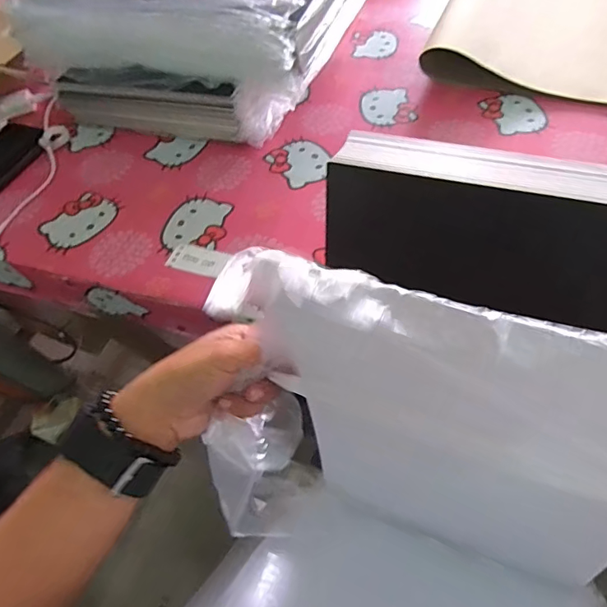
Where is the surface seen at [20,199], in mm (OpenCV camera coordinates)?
(-343, -133, 620)

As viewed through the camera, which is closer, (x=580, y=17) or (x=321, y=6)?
(x=321, y=6)

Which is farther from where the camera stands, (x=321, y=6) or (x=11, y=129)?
(x=11, y=129)

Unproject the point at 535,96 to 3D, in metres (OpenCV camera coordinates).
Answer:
(0.303, -0.270, 0.558)

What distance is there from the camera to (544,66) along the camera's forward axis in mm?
566

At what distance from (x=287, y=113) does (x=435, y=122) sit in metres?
0.194

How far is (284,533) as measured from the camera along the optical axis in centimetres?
40.9

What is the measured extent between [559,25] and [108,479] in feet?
2.469

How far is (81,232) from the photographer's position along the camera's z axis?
1.883 feet

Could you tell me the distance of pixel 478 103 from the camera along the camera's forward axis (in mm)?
566

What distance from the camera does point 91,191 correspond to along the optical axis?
60.1 cm

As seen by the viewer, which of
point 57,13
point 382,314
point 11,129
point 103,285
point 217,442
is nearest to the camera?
point 382,314

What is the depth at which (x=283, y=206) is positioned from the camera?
54.3 cm

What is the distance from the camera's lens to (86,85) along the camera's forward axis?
635mm

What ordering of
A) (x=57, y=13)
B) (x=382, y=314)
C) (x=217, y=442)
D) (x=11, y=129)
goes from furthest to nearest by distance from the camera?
(x=11, y=129)
(x=57, y=13)
(x=217, y=442)
(x=382, y=314)

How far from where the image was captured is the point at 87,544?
32.8 cm

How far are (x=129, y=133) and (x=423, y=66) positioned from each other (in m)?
0.413

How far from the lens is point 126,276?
523 millimetres

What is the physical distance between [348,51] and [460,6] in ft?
0.572

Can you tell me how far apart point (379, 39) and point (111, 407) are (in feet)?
2.085

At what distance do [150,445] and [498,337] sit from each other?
0.778ft

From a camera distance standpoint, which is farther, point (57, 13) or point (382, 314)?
point (57, 13)

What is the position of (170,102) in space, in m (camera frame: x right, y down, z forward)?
(-0.165, -0.256, 0.598)
